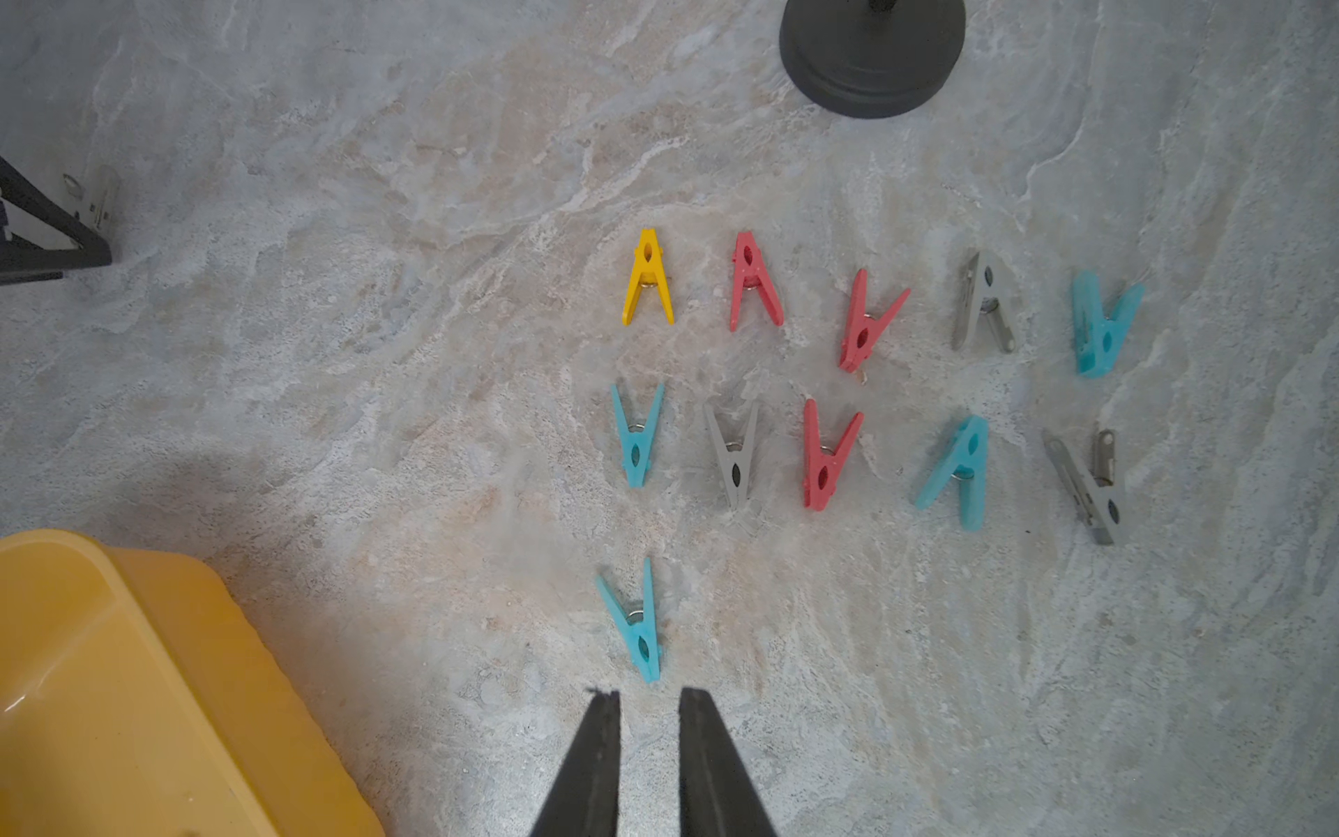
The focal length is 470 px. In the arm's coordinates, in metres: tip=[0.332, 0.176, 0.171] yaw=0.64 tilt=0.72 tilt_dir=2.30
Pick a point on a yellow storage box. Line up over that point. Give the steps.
Yellow storage box: at (160, 734)
Spot straight below the gripper: (673, 625)
Gap right in the picture ≈ -0.276 m
Gap up in the picture ≈ -0.055 m
Picture right, in the arm's axes = (cos(yaw), sin(yaw)) = (cos(0.64), sin(0.64)) = (0.802, 0.597)
Picture up, in the arm's axes = (-sin(yaw), cos(yaw)) = (-0.597, 0.802)
Move = gap right · picture right + gap up · picture up = -0.276 · (0.802, 0.597) + (-0.055) · (-0.597, 0.802) = (-0.189, -0.209) m
New position = tip + move = (0.332, 0.176) + (-0.189, -0.209) = (0.143, -0.033) m
Length of the move = √((-0.189)² + (-0.209)²) = 0.282 m
Lined up already (within 0.02 m)? 0.282 ≥ 0.02, so no
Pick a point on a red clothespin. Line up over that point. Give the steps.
Red clothespin: at (862, 326)
Spot straight below the gripper: (673, 625)
Gap right in the picture ≈ 0.106 m
Gap up in the picture ≈ 0.149 m
Picture right, in the arm's axes = (cos(yaw), sin(yaw)) = (cos(0.64), sin(0.64)) = (0.802, 0.597)
Picture up, in the arm's axes = (-sin(yaw), cos(yaw)) = (-0.597, 0.802)
Move = gap right · picture right + gap up · picture up = 0.106 · (0.802, 0.597) + 0.149 · (-0.597, 0.802) = (-0.004, 0.183) m
New position = tip + move = (0.332, 0.176) + (-0.004, 0.183) = (0.328, 0.359) m
Length of the move = √((-0.004)² + 0.183²) = 0.183 m
Lined up already (within 0.02 m)? 0.183 ≥ 0.02, so no
